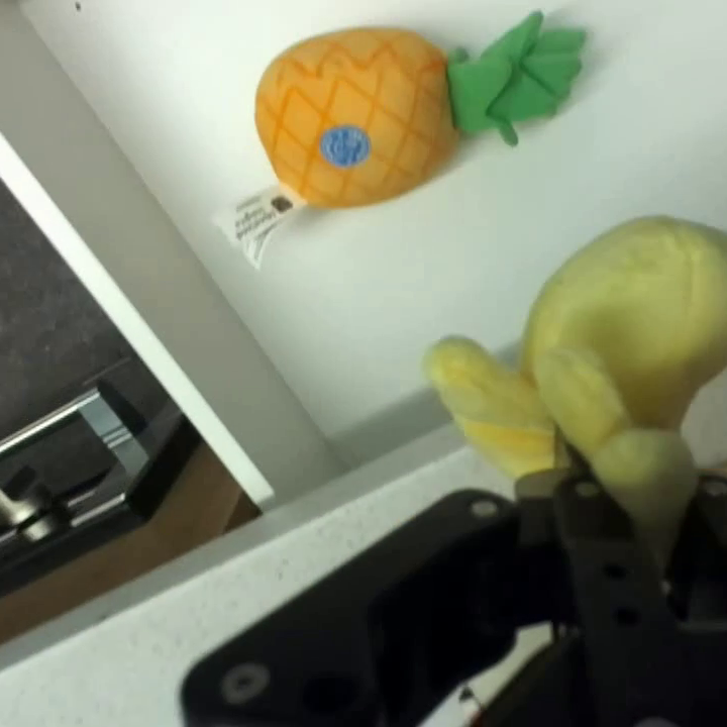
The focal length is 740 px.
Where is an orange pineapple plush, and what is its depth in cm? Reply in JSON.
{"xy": [372, 99], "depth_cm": 34.3}
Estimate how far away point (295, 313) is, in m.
0.452
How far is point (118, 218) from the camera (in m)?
0.380
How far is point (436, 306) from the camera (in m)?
0.451
